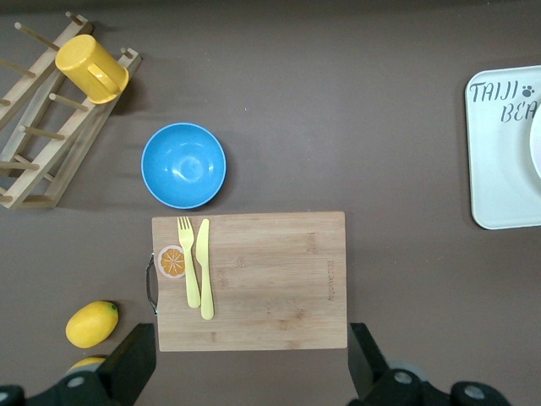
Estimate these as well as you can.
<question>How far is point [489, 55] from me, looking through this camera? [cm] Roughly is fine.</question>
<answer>54cm from the camera.</answer>
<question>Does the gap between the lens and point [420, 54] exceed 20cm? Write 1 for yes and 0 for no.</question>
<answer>1</answer>
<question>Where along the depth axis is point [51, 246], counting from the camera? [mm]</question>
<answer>It's about 580mm away.</answer>
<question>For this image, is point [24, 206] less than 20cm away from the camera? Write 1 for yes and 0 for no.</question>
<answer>0</answer>
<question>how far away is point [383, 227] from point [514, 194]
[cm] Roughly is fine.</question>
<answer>23cm</answer>
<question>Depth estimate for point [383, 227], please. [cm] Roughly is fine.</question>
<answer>56cm.</answer>
